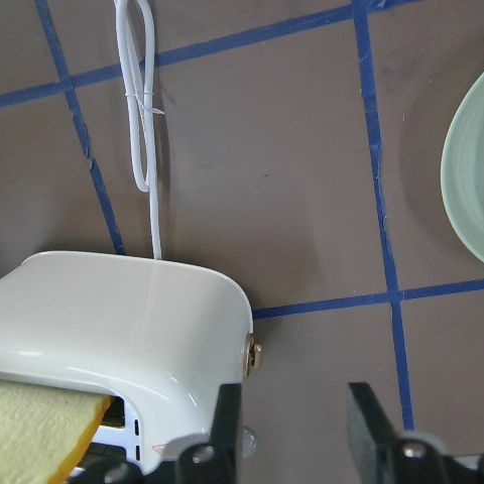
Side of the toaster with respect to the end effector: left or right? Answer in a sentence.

To grasp the toaster, the jaws have to slide left.

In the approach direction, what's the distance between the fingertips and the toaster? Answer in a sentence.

In the pointing direction, the distance still to close between the jaws and the toaster is 16.4 centimetres.

